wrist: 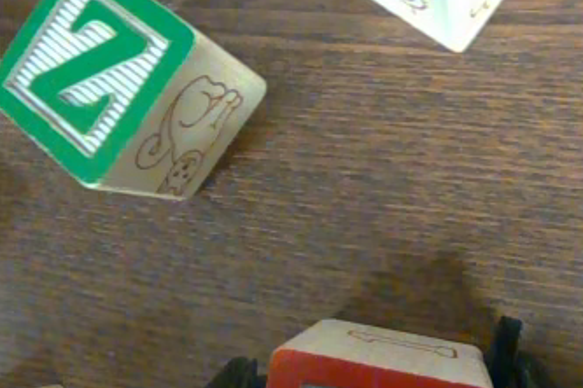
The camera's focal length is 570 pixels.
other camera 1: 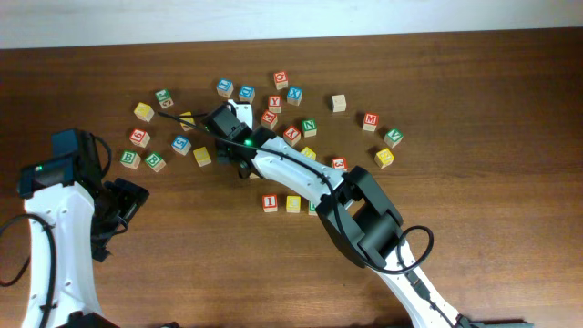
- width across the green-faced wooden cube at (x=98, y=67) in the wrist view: 41 mm
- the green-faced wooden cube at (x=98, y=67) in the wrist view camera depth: 93 mm
